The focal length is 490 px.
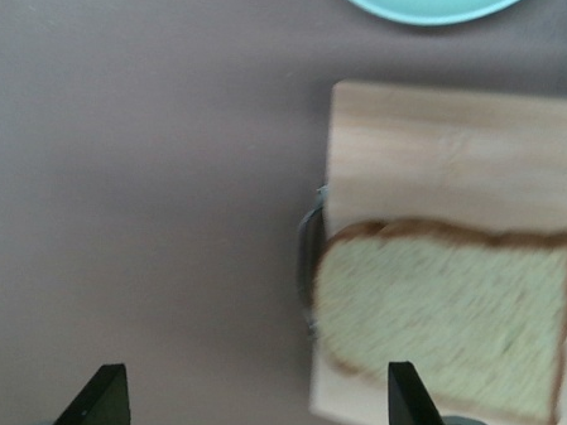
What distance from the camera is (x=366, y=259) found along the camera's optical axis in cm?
28.5

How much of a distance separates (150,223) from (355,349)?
18.0 cm

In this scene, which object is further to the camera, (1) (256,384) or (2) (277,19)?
(1) (256,384)

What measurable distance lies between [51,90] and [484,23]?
31.0 cm

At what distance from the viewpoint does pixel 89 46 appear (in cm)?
34.6

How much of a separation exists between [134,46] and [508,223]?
0.26 meters

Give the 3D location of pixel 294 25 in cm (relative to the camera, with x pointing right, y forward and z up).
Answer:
(0.7, 28.3, 11.0)

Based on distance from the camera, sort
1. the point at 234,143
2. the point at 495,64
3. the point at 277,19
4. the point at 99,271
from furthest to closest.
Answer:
the point at 99,271, the point at 234,143, the point at 277,19, the point at 495,64

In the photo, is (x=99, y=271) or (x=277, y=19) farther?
(x=99, y=271)

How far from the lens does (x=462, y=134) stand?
257 millimetres

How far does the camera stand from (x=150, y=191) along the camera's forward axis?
0.37 m

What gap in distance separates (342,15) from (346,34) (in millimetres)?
11

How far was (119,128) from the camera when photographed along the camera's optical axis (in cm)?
35.9

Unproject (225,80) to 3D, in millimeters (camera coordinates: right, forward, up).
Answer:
(-37, 312, 85)

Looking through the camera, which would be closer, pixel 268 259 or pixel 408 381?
pixel 408 381

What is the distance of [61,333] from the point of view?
467mm

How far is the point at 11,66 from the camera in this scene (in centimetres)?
38.2

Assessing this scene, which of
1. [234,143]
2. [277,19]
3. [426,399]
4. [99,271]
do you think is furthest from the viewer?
[99,271]

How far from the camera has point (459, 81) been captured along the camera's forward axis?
0.845 feet

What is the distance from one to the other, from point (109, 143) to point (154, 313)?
0.14m

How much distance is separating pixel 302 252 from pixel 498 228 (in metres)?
0.12

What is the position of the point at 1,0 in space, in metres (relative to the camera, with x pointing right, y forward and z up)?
(-0.213, 0.364, 0.161)

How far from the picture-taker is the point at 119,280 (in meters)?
0.41
